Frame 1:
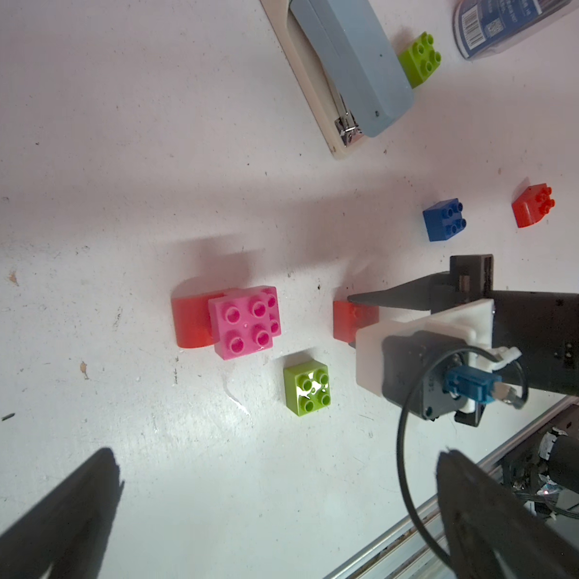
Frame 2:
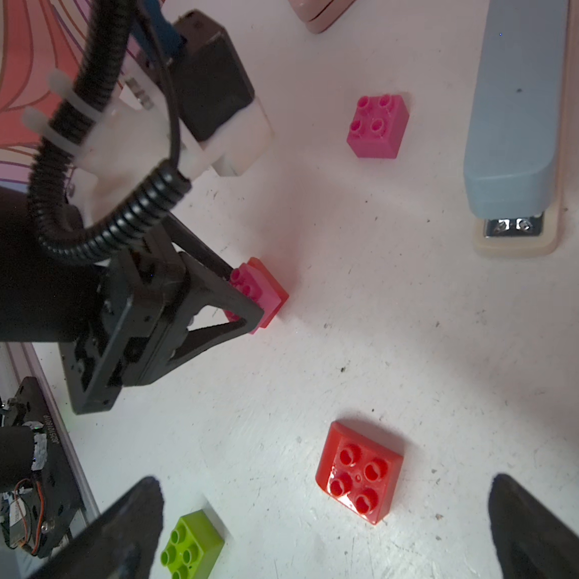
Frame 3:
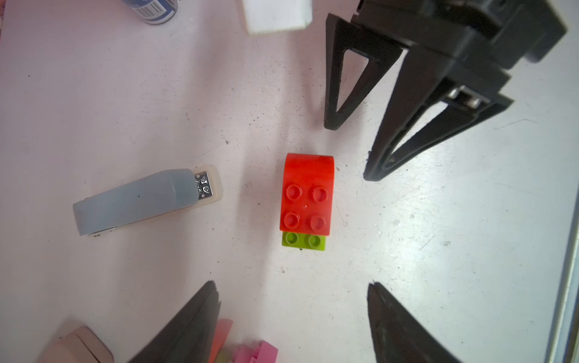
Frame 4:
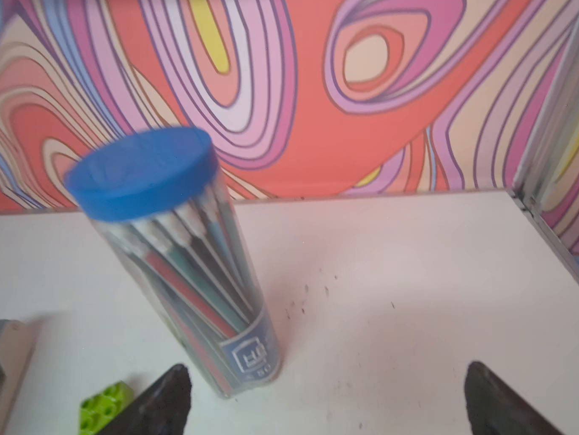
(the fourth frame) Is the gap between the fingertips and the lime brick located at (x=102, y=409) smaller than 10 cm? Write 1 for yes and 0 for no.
0
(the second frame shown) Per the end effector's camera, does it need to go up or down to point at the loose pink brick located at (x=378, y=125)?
Needs to go up.
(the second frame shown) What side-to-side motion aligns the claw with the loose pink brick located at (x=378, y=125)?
About 3.1 cm right.
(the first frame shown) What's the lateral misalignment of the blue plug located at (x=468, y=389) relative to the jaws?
Maybe 9.2 cm right.
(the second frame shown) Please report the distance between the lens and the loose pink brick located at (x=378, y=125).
Close to 23.0 cm.
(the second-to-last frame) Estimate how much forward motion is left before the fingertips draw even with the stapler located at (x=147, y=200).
8.9 cm in the pointing direction.
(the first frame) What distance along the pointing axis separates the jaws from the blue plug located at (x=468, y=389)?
I'd say 5.2 cm.
